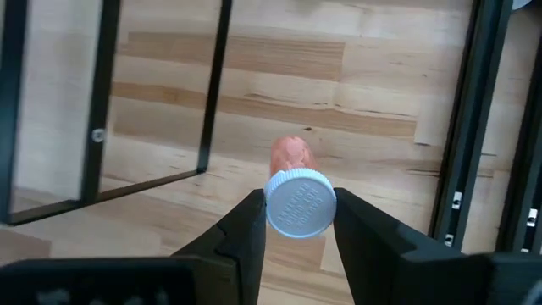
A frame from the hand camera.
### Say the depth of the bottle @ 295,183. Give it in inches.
around 3.7 inches

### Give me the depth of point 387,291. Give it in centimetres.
around 6.3 centimetres

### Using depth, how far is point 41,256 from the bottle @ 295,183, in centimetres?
around 37.8 centimetres

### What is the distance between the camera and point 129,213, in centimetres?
around 29.9 centimetres

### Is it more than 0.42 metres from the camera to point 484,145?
no

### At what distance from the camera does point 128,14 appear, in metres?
around 0.289 metres

